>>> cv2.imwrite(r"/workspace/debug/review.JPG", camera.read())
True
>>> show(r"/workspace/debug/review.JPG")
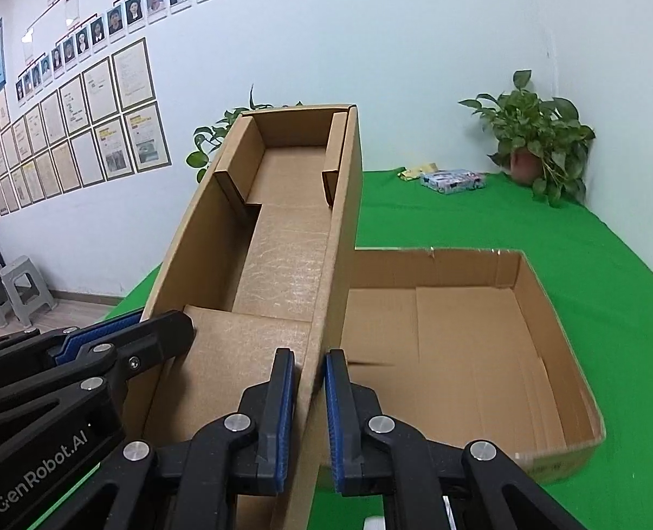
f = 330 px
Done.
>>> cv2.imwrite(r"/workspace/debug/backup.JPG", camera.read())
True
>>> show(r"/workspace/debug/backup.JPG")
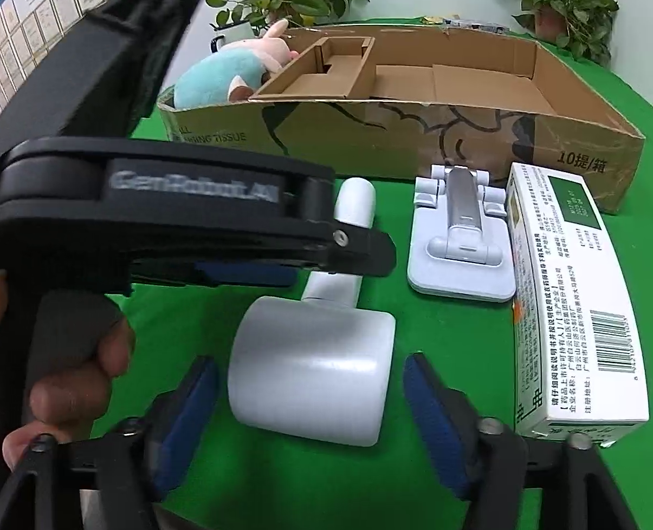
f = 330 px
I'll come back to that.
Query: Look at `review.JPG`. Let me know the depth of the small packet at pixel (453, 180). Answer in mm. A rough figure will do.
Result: Around 1006 mm.
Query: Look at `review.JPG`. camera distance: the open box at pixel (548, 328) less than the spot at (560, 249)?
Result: Yes.
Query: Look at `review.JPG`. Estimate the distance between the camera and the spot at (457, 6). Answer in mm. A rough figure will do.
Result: Around 887 mm.
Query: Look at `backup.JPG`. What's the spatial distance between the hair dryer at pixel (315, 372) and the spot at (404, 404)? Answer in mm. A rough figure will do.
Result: Around 59 mm.
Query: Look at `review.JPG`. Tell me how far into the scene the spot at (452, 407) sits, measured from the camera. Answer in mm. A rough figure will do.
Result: Around 363 mm.
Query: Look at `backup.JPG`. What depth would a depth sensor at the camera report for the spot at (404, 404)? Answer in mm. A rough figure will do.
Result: Around 148 mm.
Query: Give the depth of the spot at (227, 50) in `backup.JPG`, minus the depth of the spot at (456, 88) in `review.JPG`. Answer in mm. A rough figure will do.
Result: -792 mm.
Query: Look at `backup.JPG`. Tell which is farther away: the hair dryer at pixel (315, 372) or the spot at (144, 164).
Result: The hair dryer at pixel (315, 372).
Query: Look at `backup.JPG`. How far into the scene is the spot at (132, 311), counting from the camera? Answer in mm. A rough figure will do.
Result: Around 207 mm.
